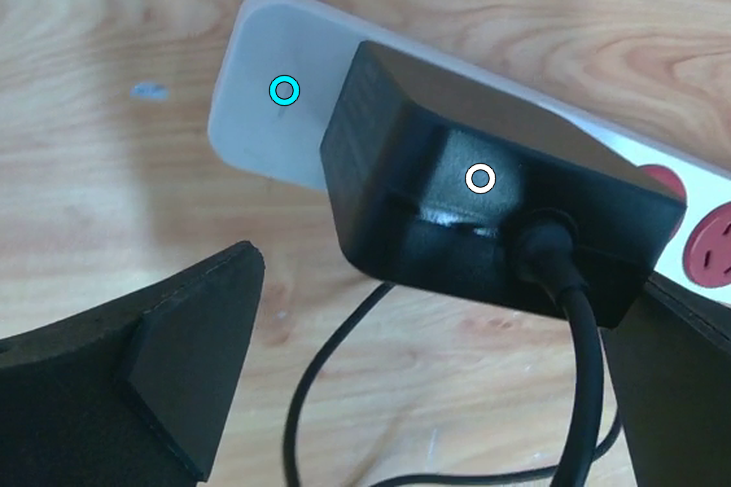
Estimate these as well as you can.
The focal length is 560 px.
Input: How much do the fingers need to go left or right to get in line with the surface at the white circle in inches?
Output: 0.4 in to the right
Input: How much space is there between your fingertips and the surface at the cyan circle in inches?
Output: 2.2 in
